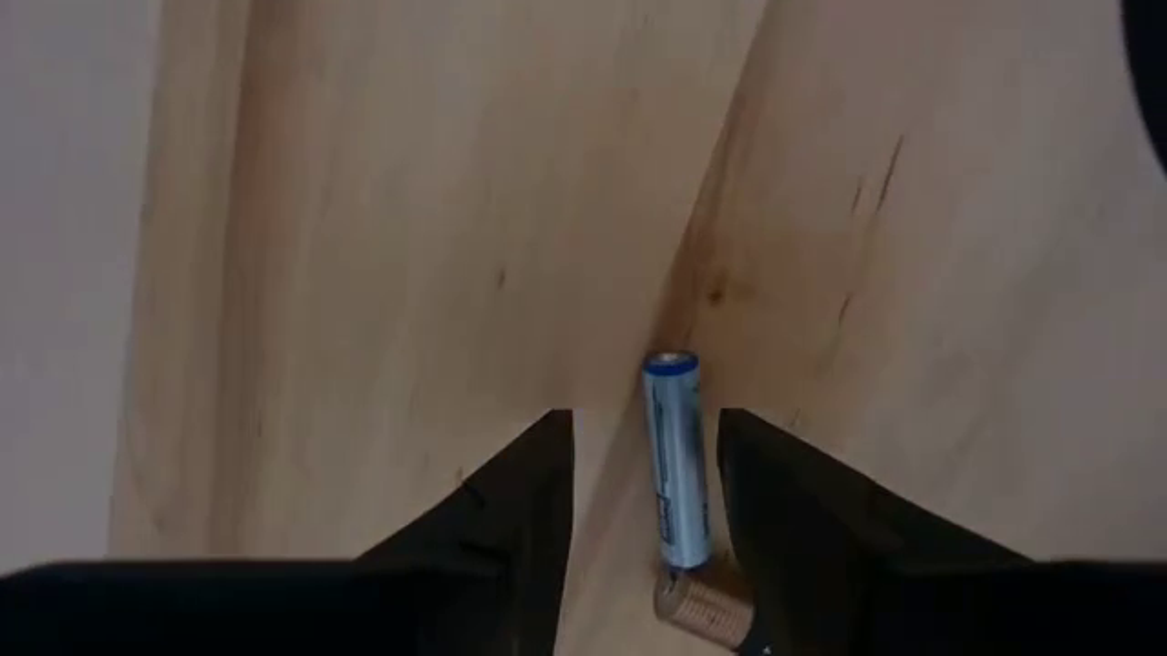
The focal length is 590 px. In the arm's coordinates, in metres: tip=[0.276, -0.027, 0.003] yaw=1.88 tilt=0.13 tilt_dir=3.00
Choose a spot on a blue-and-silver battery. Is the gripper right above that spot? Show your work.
Blue-and-silver battery: pixel (675, 458)
Spot straight below the gripper: (642, 436)
Gap right in the picture ≈ 0.005 m
Gap up in the picture ≈ -0.003 m
Picture right, in the arm's axes = (cos(yaw), sin(yaw)) = (cos(1.88), sin(1.88)) = (-0.304, 0.953)
Picture up, in the arm's axes = (-sin(yaw), cos(yaw)) = (-0.953, -0.304)
Move = gap right × picture right + gap up × picture up = 0.005 × (-0.304, 0.953) + (-0.003) × (-0.953, -0.304) = (0.001, 0.006) m
Target = tip + move = (0.276, -0.027) + (0.001, 0.006) = (0.277, -0.021) m
Length of the move = √(0.001² + 0.006²) = 0.006 m
Lined up (within 0.02 m)? 0.006 < 0.02, so yes
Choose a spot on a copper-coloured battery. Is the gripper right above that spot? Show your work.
Copper-coloured battery: pixel (712, 602)
Spot straight below the gripper: (642, 436)
Gap right in the picture ≈ 0.014 m
Gap up in the picture ≈ -0.035 m
Picture right, in the arm's axes = (cos(yaw), sin(yaw)) = (cos(1.88), sin(1.88)) = (-0.304, 0.953)
Picture up, in the arm's axes = (-sin(yaw), cos(yaw)) = (-0.953, -0.304)
Move = gap right × picture right + gap up × picture up = 0.014 × (-0.304, 0.953) + (-0.035) × (-0.953, -0.304) = (0.029, 0.024) m
Target = tip + move = (0.276, -0.027) + (0.029, 0.024) = (0.305, -0.003) m
Length of the move = √(0.029² + 0.024²) = 0.038 m
Lined up (within 0.02 m)? 0.038 ≥ 0.02, so no
